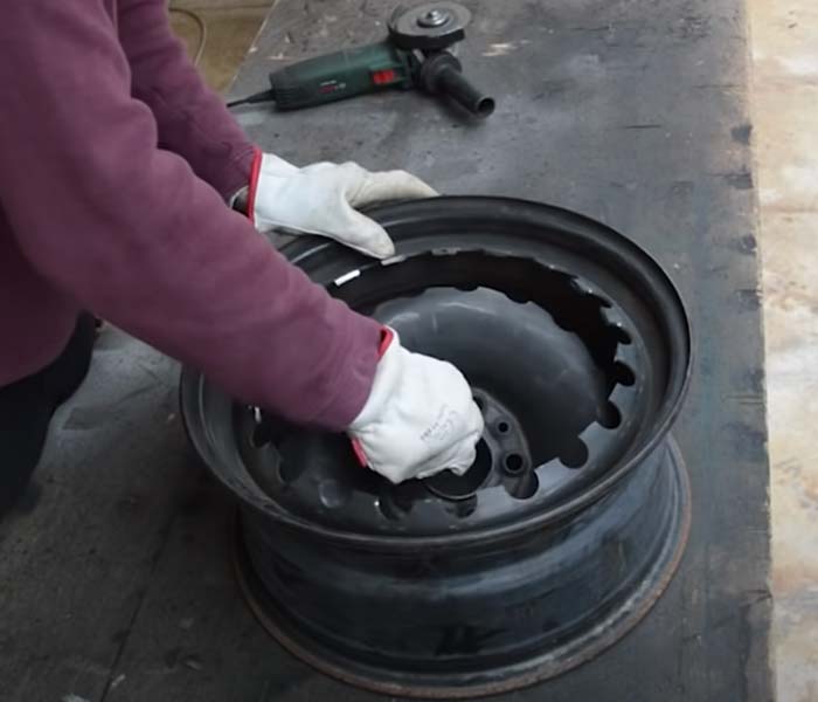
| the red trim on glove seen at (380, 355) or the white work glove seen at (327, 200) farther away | the white work glove |
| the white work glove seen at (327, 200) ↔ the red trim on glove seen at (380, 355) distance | 0.281m |
